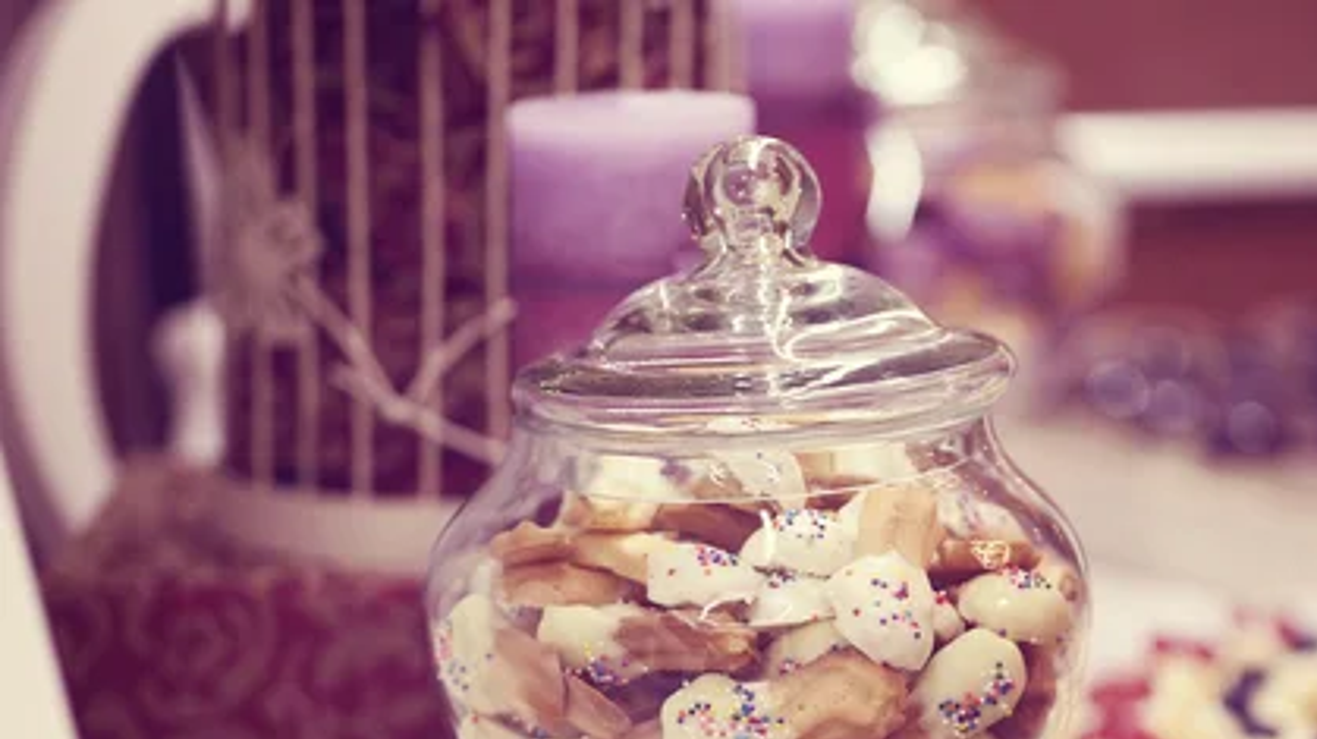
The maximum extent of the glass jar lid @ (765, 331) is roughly 12 cm.
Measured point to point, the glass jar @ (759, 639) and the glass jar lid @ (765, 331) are 8 cm apart.
